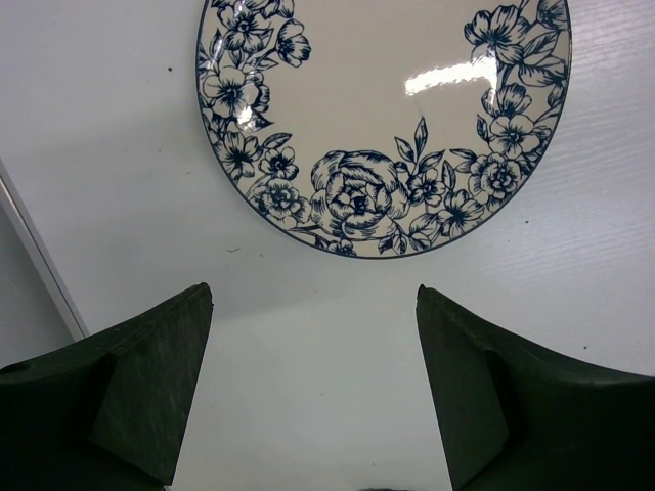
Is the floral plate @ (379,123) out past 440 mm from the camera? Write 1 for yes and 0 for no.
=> 0
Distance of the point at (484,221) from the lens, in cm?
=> 25.6
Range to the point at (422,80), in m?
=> 0.249
